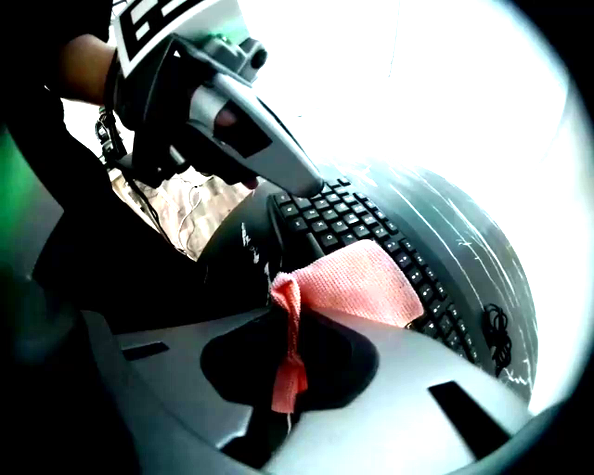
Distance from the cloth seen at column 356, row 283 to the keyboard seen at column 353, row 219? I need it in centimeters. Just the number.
7.0

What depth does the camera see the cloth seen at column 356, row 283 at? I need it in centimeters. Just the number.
11.5

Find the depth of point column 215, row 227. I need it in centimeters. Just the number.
107.3

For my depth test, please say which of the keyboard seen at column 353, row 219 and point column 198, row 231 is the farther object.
point column 198, row 231

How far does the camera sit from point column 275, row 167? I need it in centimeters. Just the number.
8.4

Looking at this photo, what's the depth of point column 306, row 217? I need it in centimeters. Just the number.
15.4

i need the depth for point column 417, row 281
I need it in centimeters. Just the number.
10.4

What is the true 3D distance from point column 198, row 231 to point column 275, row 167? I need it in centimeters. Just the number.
126.4

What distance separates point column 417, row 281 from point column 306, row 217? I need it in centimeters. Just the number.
13.2

